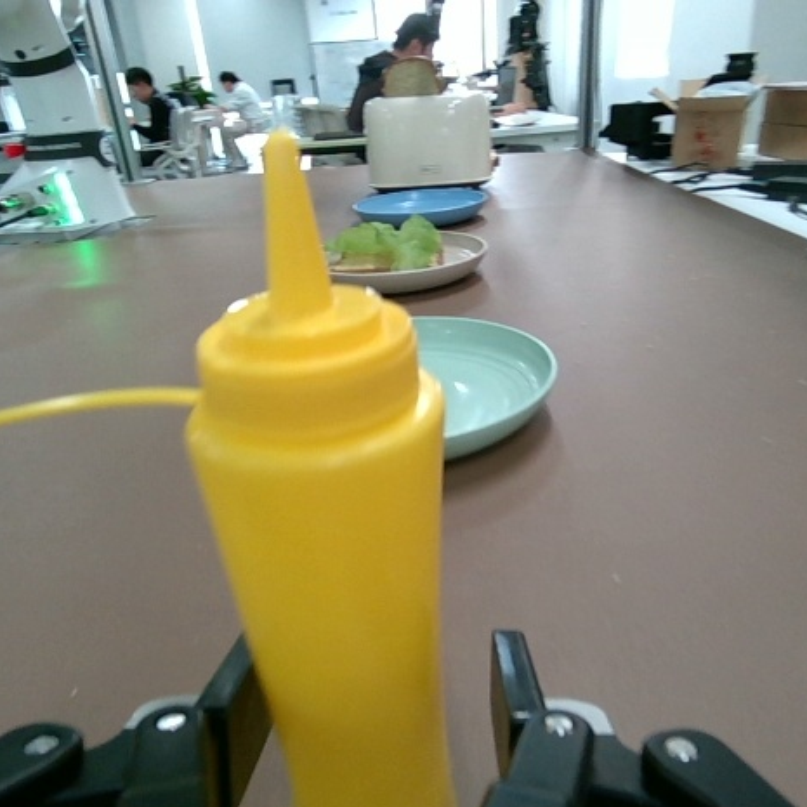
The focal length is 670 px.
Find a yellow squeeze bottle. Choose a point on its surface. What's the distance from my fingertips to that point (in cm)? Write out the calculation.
Where the fingertips would meet: pixel (387, 664), depth ≈ 16.4 cm
Yellow squeeze bottle: pixel (316, 417), depth ≈ 10.1 cm
Forward = object depth − fingertip depth = 10.1 − 16.4 = -6.3 cm
Right of the fingertips ≈ -0.6 cm
Down from the fingertips ≈ -6.0 cm
Straight-line distance = √(forward² + right² + down²) = √((-6.3)² + (-0.6)² + (-6.0)²) = 8.7 cm
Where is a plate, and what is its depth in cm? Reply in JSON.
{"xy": [493, 368], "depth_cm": 44.8}
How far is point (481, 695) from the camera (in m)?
0.225
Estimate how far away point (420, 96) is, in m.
1.208
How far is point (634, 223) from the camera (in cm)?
89.4
